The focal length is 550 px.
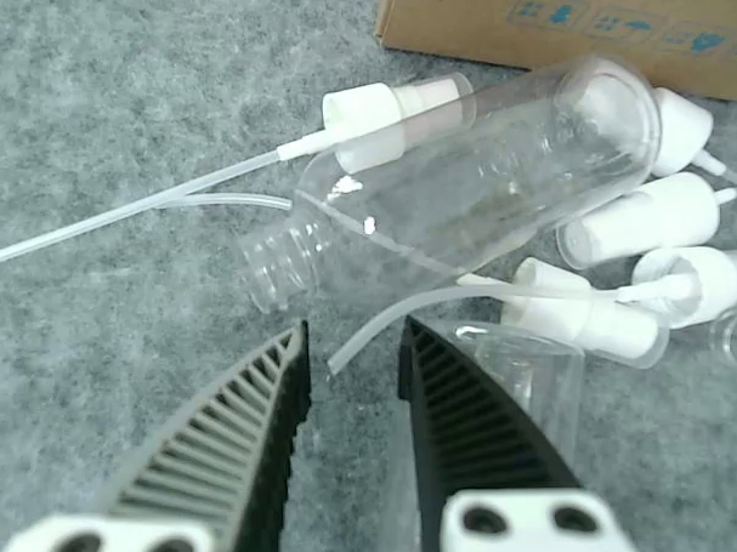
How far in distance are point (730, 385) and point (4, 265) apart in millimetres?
223

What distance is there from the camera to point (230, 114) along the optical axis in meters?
0.172

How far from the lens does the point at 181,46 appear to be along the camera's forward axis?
176mm

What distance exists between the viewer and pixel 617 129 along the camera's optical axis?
0.530 feet

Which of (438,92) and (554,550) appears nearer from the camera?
(554,550)

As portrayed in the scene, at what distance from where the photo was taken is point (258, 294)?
15.7 cm

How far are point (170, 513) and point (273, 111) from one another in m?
0.127

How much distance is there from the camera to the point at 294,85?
177 mm

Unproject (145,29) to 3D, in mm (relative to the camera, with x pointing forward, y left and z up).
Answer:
(176, 71, 78)

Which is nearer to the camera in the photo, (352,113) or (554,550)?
(554,550)

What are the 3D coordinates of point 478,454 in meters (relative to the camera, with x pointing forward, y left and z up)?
(0.089, -0.018, -0.029)

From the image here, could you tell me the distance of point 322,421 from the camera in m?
0.162

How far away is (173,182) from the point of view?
0.166 meters

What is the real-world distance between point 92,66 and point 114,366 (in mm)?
93

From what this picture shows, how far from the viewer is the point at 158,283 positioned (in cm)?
16.1

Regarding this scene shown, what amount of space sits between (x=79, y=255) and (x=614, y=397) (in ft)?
0.536

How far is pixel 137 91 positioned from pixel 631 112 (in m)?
0.149

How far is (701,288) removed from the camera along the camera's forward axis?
156 mm

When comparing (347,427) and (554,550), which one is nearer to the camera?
(554,550)

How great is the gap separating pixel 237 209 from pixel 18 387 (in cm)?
7.9

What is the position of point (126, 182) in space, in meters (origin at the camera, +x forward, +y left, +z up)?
(0.165, 0.072, 0.028)
